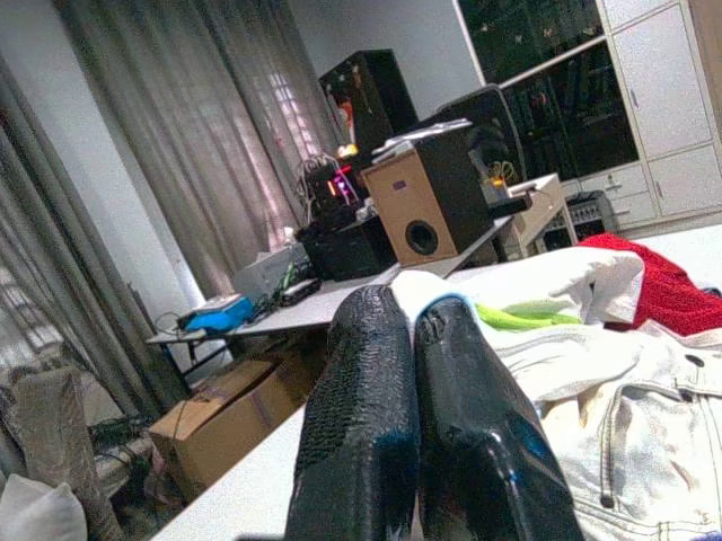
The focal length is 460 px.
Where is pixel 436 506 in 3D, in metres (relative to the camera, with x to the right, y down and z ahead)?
(0.010, 0.034, 0.065)

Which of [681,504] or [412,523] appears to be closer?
[412,523]

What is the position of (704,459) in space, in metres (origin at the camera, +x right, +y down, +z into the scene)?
(0.247, 0.136, 0.329)

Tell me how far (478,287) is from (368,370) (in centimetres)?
47.3

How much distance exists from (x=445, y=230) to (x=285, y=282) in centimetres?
63.9

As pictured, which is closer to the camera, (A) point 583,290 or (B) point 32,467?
(A) point 583,290

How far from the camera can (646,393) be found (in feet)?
1.229

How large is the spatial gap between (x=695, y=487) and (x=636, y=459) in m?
0.037

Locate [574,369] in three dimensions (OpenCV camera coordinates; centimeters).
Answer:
(18.5, 8.6, 39.9)

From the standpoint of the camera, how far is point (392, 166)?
1319mm

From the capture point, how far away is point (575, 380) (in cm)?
38.9

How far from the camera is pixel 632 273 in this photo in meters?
0.535

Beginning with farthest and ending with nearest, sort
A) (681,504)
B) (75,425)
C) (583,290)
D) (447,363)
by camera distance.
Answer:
1. (75,425)
2. (583,290)
3. (681,504)
4. (447,363)

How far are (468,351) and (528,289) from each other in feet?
1.517

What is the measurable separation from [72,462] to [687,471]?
1.286 meters

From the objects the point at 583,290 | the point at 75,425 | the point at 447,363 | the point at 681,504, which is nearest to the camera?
the point at 447,363

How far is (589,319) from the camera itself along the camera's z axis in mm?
544

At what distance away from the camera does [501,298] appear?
0.506 m

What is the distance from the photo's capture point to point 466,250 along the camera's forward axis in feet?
4.341

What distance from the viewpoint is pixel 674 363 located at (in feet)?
1.316

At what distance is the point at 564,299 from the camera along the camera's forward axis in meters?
0.496

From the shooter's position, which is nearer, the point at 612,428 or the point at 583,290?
the point at 612,428

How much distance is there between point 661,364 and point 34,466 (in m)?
1.456
